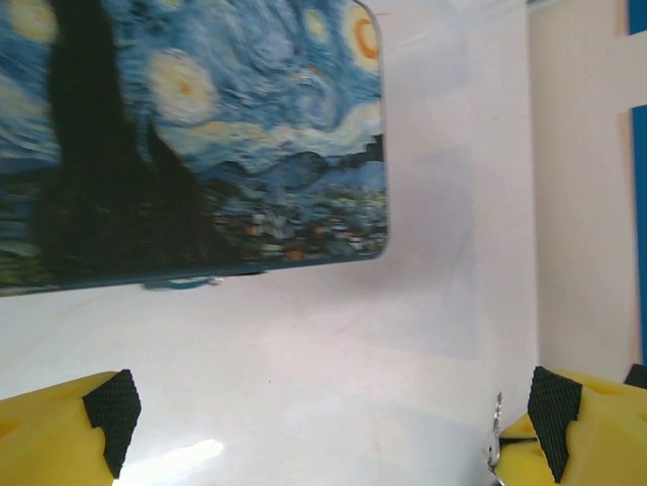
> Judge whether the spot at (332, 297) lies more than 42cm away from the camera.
no
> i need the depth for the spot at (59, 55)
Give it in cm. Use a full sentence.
The image puts the spot at (59, 55) at a depth of 10.2cm.
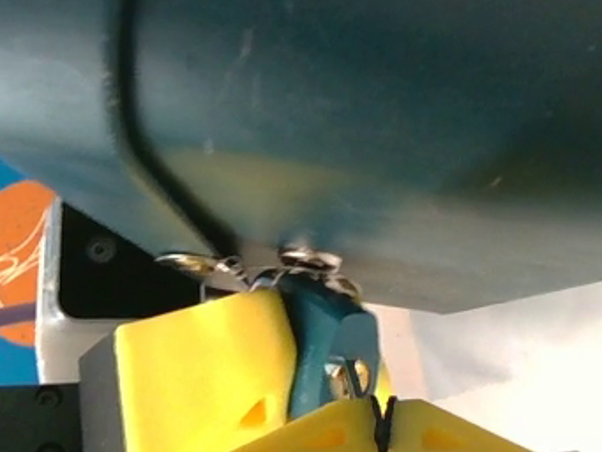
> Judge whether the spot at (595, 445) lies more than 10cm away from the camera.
yes
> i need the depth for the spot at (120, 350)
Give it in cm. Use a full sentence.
The image puts the spot at (120, 350) at a depth of 13.5cm.
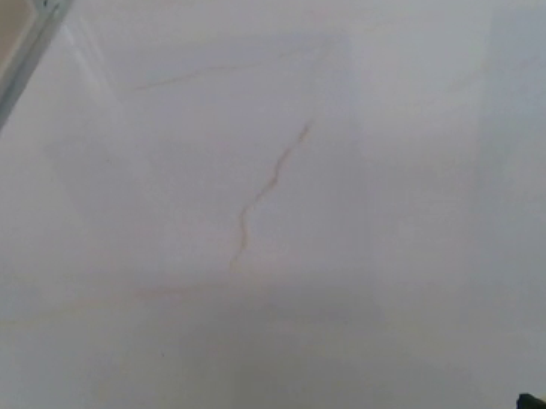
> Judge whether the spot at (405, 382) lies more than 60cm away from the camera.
no
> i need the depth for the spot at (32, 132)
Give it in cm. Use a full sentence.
The image puts the spot at (32, 132) at a depth of 36.8cm.
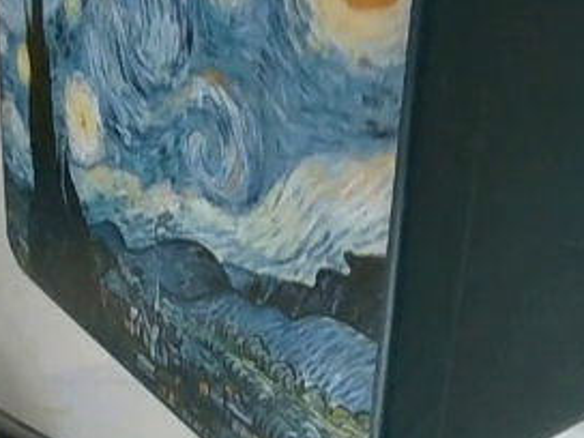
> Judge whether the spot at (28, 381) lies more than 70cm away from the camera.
no
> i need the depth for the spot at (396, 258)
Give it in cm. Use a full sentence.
The image puts the spot at (396, 258) at a depth of 13.2cm.
